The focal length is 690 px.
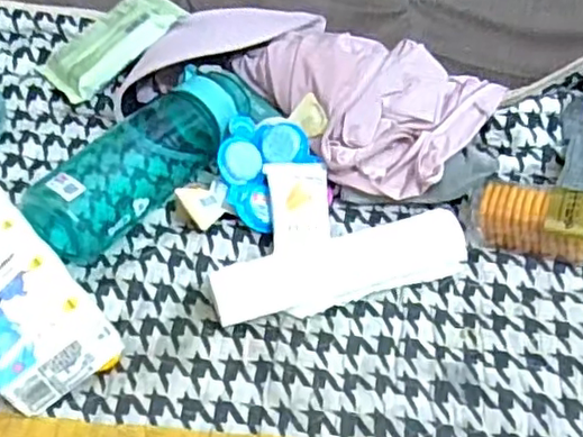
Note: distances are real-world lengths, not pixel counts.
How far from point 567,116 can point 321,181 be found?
24.2 centimetres

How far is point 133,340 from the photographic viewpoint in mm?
496

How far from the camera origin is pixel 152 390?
460 mm

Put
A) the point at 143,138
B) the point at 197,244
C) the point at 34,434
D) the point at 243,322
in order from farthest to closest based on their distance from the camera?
the point at 143,138 > the point at 197,244 > the point at 243,322 > the point at 34,434

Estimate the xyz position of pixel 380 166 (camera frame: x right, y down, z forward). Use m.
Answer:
(0.074, -0.043, 0.578)

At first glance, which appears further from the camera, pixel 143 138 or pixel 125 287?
pixel 143 138

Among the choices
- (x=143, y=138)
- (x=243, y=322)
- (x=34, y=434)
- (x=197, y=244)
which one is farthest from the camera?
(x=143, y=138)

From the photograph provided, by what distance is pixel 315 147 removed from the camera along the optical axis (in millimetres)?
588

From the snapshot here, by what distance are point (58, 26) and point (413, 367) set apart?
1.671 feet

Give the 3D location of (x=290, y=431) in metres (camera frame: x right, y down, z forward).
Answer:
(-0.001, 0.136, 0.438)

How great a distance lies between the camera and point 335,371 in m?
0.47

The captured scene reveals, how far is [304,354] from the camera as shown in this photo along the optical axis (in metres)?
0.48

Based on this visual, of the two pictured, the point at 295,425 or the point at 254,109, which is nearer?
the point at 295,425

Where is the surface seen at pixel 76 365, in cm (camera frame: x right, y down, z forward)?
(-13.5, 9.3, 44.5)

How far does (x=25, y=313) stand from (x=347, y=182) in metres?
0.27

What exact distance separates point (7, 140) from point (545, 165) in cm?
47.5

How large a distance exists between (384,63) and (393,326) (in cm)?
24.6

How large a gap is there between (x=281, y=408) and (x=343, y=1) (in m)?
0.43

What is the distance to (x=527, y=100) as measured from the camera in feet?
2.05

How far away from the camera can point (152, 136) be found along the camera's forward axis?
2.015ft

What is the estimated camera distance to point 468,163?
1.867ft

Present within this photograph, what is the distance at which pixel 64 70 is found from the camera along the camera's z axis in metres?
0.67

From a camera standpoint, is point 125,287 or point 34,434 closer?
point 34,434
